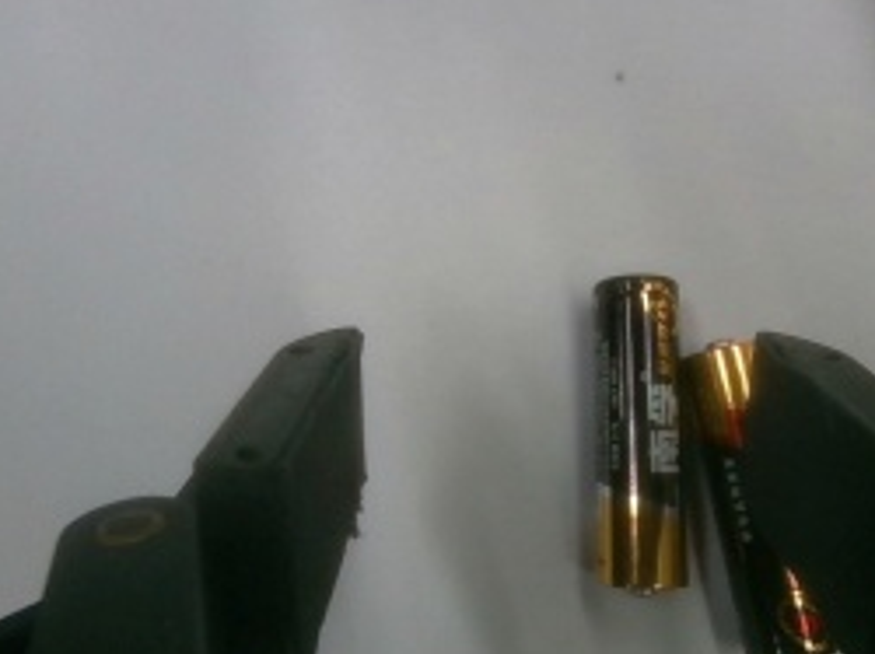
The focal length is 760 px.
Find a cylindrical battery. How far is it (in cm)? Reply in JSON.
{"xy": [638, 480], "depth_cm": 11.3}
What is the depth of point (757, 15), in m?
0.14
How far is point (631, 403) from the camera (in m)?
0.12
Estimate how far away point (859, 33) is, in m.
0.14
